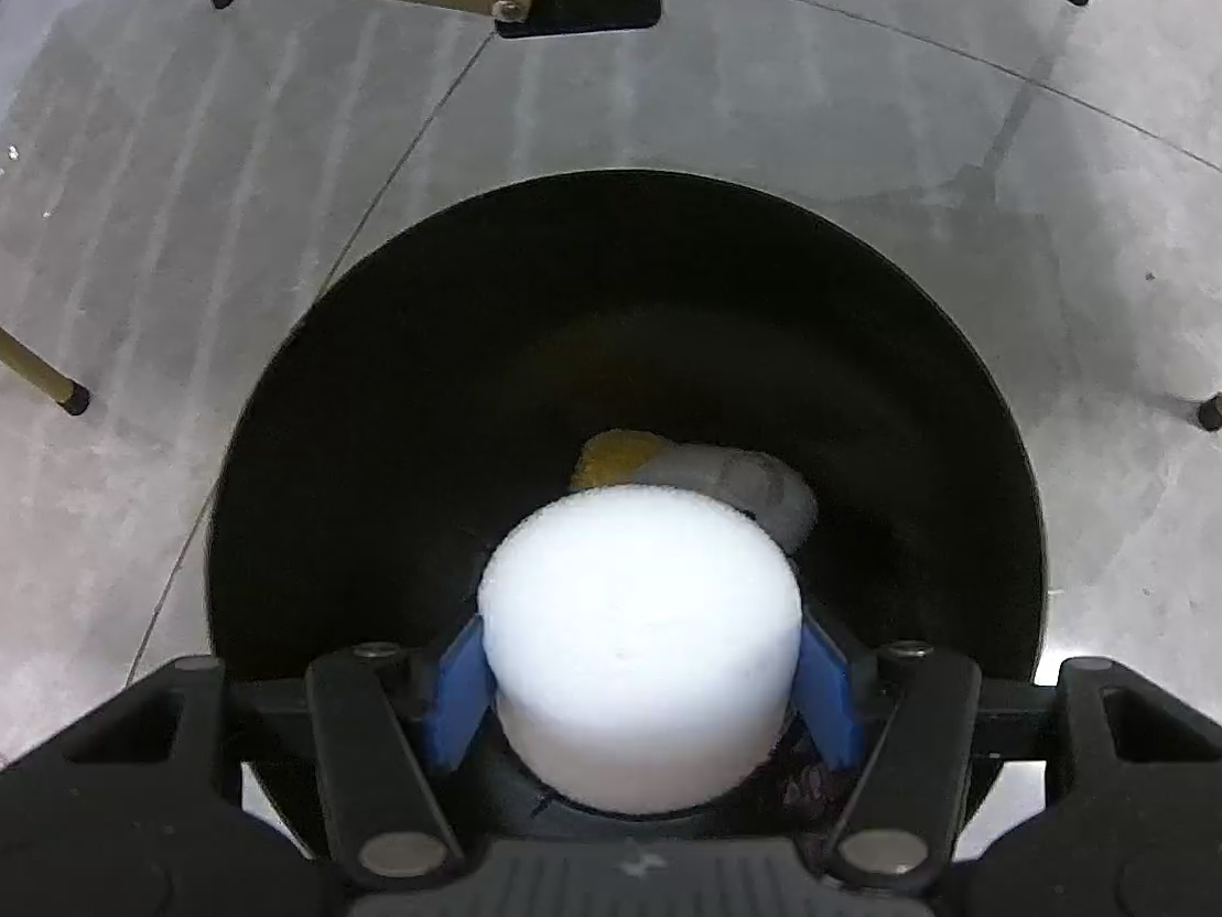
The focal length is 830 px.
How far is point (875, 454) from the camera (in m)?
0.291
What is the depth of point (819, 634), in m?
0.121
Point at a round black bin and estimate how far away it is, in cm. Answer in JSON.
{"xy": [432, 380], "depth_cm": 28.5}
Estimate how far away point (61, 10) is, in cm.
69.9
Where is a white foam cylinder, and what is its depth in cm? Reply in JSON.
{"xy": [641, 635], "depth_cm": 11.2}
